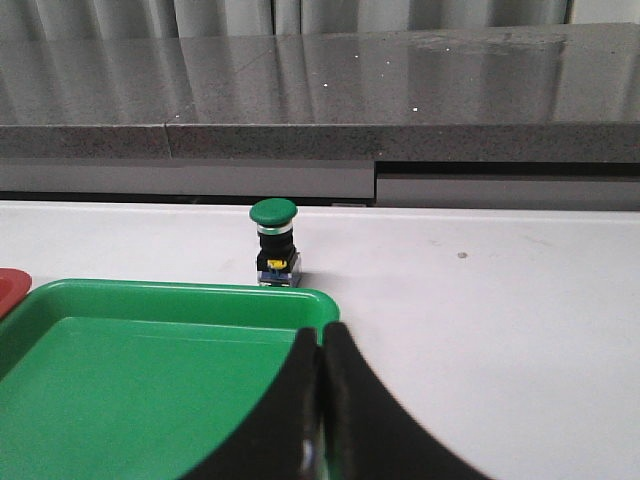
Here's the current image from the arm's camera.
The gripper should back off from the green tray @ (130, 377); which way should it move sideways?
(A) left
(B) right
(B)
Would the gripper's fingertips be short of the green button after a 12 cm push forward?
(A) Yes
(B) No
(A)
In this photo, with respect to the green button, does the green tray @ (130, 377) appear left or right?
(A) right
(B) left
(B)
